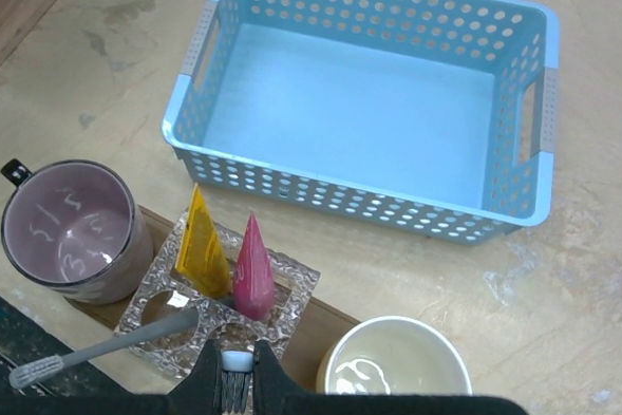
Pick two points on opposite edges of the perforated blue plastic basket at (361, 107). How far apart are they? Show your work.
Physical size ≈ 29.6 cm
Edges: (184, 61), (553, 134)
Size in pixels = √((553 − 184)² + (134 − 61)²) = 376 px
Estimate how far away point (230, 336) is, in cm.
28.4
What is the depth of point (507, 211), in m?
0.368
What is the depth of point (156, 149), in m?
0.446
